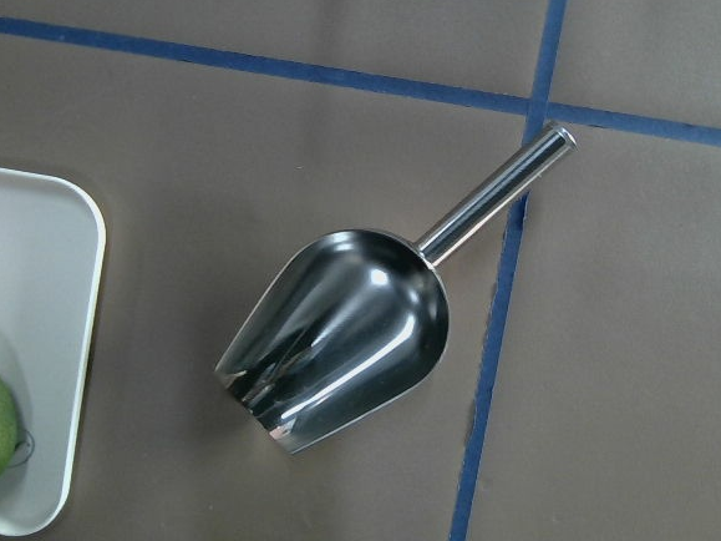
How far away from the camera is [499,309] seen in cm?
34.7

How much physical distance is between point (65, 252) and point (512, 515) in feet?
1.045

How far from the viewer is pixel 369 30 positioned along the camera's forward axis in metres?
0.339

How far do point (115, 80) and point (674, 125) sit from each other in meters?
0.335

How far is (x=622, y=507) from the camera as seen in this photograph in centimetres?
35.2

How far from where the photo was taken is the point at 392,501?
0.361 m

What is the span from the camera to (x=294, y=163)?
0.348 m

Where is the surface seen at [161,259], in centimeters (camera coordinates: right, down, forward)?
(-12.2, -0.7, 35.8)

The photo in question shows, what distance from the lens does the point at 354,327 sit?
321 mm

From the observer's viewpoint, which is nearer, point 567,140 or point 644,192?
point 567,140

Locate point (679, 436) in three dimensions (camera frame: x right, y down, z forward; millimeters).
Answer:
(194, 101, 347)

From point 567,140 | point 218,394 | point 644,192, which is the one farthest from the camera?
point 218,394

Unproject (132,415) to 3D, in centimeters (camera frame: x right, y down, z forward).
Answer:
(-14.3, 9.1, 36.6)

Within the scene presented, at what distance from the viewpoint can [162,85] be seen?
34.9 centimetres

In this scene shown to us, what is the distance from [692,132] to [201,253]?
0.993 feet

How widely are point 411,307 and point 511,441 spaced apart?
0.370ft

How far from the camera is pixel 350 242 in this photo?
31.0 cm

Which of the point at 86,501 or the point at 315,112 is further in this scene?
the point at 86,501

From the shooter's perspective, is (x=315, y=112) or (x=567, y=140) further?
(x=315, y=112)

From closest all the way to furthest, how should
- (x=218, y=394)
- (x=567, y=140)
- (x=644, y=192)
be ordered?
(x=567, y=140), (x=644, y=192), (x=218, y=394)

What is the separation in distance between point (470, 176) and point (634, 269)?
11.3 cm

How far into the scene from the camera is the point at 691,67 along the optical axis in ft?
1.080
